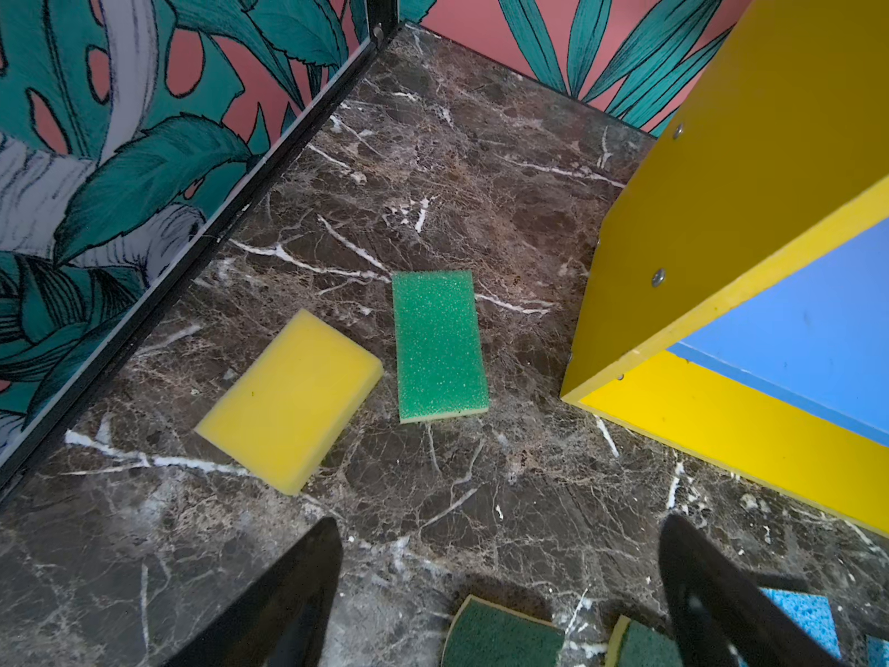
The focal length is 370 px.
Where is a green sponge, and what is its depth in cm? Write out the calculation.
Position in the image: (443, 387)
Edges: (436, 272), (444, 417)
Span in the image = sqrt((444 - 436)^2 + (417 - 272)^2) = 145 px
Actual span ≈ 11.5 cm
Distance = focal length * actual span / span in the image = 370 * 11.5 / 145 = 29.3 cm
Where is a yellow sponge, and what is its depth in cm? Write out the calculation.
Position in the image: (276, 422)
Edges: (249, 368), (339, 433)
Span in the image = sqrt((339 - 249)^2 + (433 - 368)^2) = 111 px
Actual span ≈ 7.3 cm
Distance = focal length * actual span / span in the image = 370 * 7.3 / 111 = 24.3 cm
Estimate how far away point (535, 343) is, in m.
0.342
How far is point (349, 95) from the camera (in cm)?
41.0
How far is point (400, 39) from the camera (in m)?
0.461
